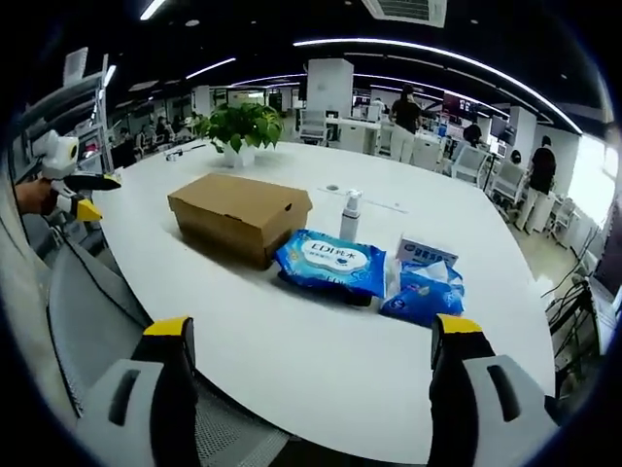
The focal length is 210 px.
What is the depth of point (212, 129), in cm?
67.7
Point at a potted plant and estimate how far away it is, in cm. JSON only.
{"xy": [238, 126], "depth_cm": 69.3}
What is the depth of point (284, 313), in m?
0.28
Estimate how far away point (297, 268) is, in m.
0.31
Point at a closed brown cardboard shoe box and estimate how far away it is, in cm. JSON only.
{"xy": [238, 212], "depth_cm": 32.9}
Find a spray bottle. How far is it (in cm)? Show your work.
Location: (351, 216)
Endpoints: (346, 239), (355, 190)
Size in pixels = √((355 - 346)² + (239 - 190)²) = 50 px
Physical size ≈ 9.2 cm
Depth = focal length × physical size / size in pixels = 210 × 9.2 / 50 = 38.6 cm
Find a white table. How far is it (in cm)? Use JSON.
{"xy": [321, 341], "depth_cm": 24.7}
